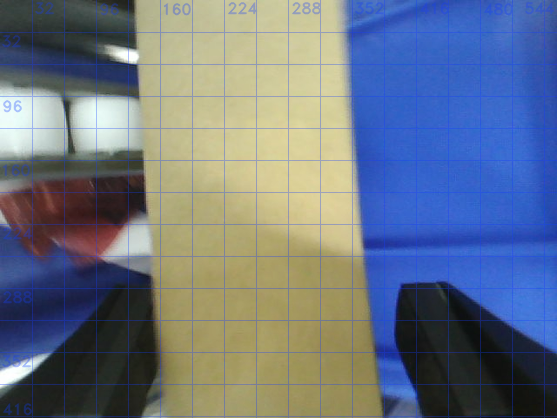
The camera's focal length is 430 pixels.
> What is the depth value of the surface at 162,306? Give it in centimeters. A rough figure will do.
About 10 cm.
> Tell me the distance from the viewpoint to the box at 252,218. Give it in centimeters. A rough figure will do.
About 10 cm.
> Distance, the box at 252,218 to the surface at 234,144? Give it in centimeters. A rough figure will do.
About 2 cm.
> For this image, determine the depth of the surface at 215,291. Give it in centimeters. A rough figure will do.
About 10 cm.
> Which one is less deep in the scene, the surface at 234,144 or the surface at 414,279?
The surface at 234,144.
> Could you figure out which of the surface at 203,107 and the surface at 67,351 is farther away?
The surface at 203,107.
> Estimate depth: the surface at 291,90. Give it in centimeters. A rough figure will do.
About 11 cm.
